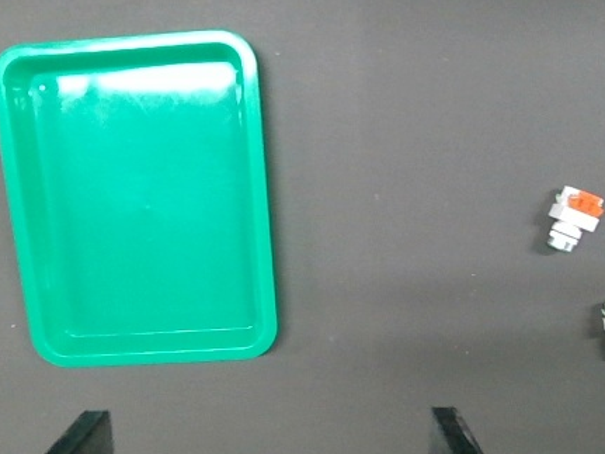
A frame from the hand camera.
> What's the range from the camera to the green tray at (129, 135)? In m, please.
0.564
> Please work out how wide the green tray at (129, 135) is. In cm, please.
26.2
